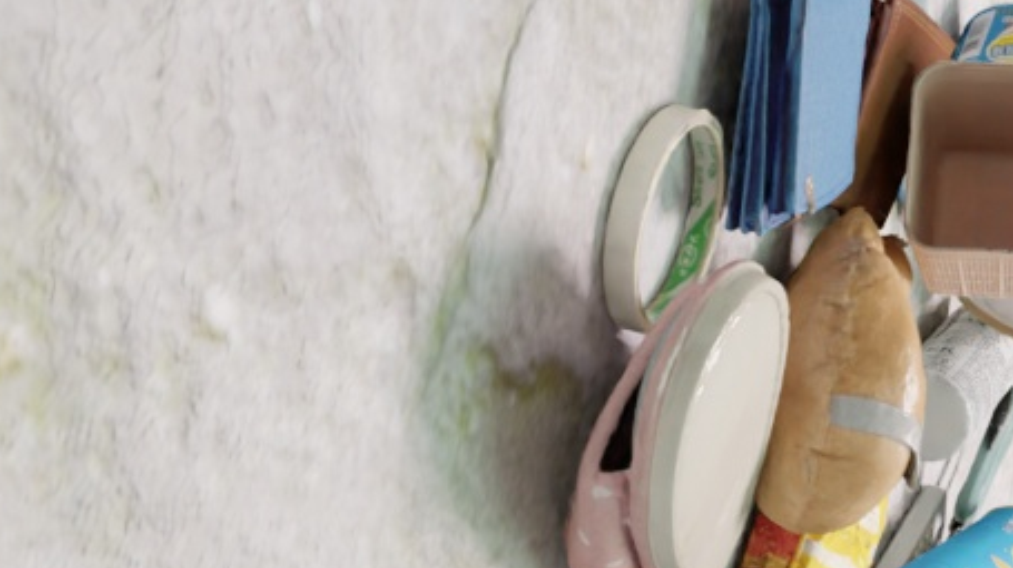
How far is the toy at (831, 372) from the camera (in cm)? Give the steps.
Endpoints: (862, 208), (812, 536)
Real size ≈ 15.1 cm
Size in pixels = sqrt((862 - 812)^2 + (536 - 208)^2) = 332 px
Focal length ≈ 2040 px
Distance = focal length * real size / size in pixels = 2040 * 15.1 / 332 = 92.8 cm
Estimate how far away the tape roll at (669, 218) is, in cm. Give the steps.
Endpoints: (681, 105), (638, 335)
Real size ≈ 8.8 cm
Size in pixels = sqrt((681 - 638)^2 + (335 - 105)^2) = 234 px
Distance = focal length * real size / size in pixels = 2040 * 8.8 / 234 = 76.7 cm
